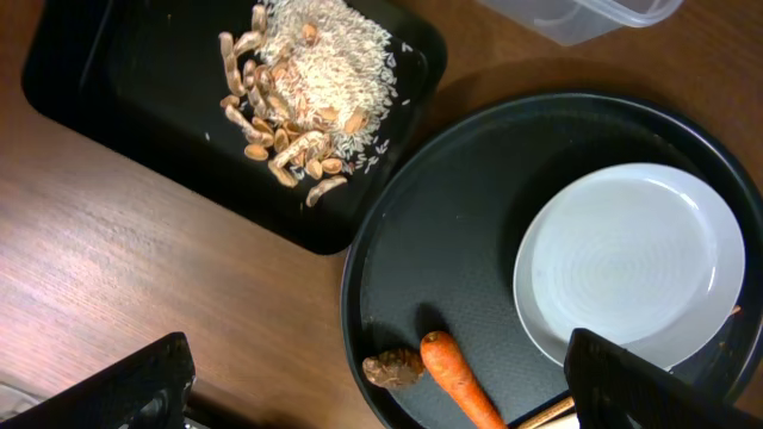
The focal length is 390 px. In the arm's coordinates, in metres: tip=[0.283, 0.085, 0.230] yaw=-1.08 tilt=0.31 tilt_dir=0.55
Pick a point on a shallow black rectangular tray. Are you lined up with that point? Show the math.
Shallow black rectangular tray: at (125, 79)
Going straight down, the gripper lands at: (385, 214)
Error right in the picture ≈ -0.213 m
Error up in the picture ≈ 0.109 m
Picture right, in the arm's axes = (cos(yaw), sin(yaw)) = (cos(-1.08), sin(-1.08)) = (0.471, -0.882)
Picture up, in the arm's axes = (-sin(yaw), cos(yaw)) = (0.882, 0.471)
Move = error right × picture right + error up × picture up = -0.213 × (0.471, -0.882) + 0.109 × (0.882, 0.471) = (-0.004, 0.239) m
Goal = tip + move = (0.283, 0.085) + (-0.004, 0.239) = (0.279, 0.324) m
Length of the move = √((-0.004)² + 0.239²) = 0.239 m
Lined up (within 0.02 m)? 0.239 ≥ 0.02, so no
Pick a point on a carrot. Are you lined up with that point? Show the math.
Carrot: at (444, 359)
Going straight down, the gripper lands at: (385, 214)
Error right in the picture ≈ 0.051 m
Error up in the picture ≈ -0.119 m
Picture right, in the arm's axes = (cos(yaw), sin(yaw)) = (cos(-1.08), sin(-1.08)) = (0.471, -0.882)
Picture up, in the arm's axes = (-sin(yaw), cos(yaw)) = (0.882, 0.471)
Move = error right × picture right + error up × picture up = 0.051 × (0.471, -0.882) + (-0.119) × (0.882, 0.471) = (-0.081, -0.101) m
Goal = tip + move = (0.283, 0.085) + (-0.081, -0.101) = (0.202, -0.016) m
Length of the move = √((-0.081)² + (-0.101)²) = 0.129 m
Lined up (within 0.02 m)? 0.129 ≥ 0.02, so no
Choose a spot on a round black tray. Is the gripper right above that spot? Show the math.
Round black tray: at (430, 260)
Going straight down, the gripper lands at: (385, 214)
Error right in the picture ≈ 0.040 m
Error up in the picture ≈ -0.040 m
Picture right, in the arm's axes = (cos(yaw), sin(yaw)) = (cos(-1.08), sin(-1.08)) = (0.471, -0.882)
Picture up, in the arm's axes = (-sin(yaw), cos(yaw)) = (0.882, 0.471)
Move = error right × picture right + error up × picture up = 0.040 × (0.471, -0.882) + (-0.040) × (0.882, 0.471) = (-0.016, -0.054) m
Goal = tip + move = (0.283, 0.085) + (-0.016, -0.054) = (0.267, 0.031) m
Length of the move = √((-0.016)² + (-0.054)²) = 0.056 m
Lined up (within 0.02 m)? 0.056 ≥ 0.02, so no
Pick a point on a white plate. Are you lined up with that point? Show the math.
White plate: at (628, 268)
Going straight down, the gripper lands at: (385, 214)
Error right in the picture ≈ 0.213 m
Error up in the picture ≈ -0.045 m
Picture right, in the arm's axes = (cos(yaw), sin(yaw)) = (cos(-1.08), sin(-1.08)) = (0.471, -0.882)
Picture up, in the arm's axes = (-sin(yaw), cos(yaw)) = (0.882, 0.471)
Move = error right × picture right + error up × picture up = 0.213 × (0.471, -0.882) + (-0.045) × (0.882, 0.471) = (0.061, -0.209) m
Goal = tip + move = (0.283, 0.085) + (0.061, -0.209) = (0.344, -0.124) m
Length of the move = √(0.061² + (-0.209)²) = 0.218 m
Lined up (within 0.02 m)? 0.218 ≥ 0.02, so no
